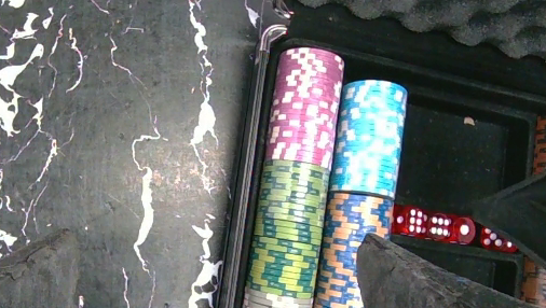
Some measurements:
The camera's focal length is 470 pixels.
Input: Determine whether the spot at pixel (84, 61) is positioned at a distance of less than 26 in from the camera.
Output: yes
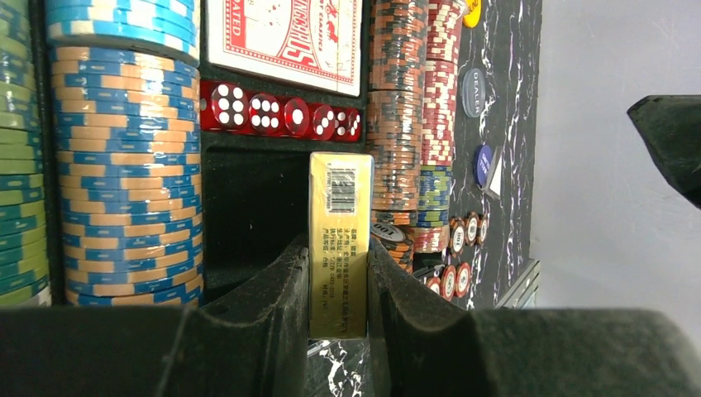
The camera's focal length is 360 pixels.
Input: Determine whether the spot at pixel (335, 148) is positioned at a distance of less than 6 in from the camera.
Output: no
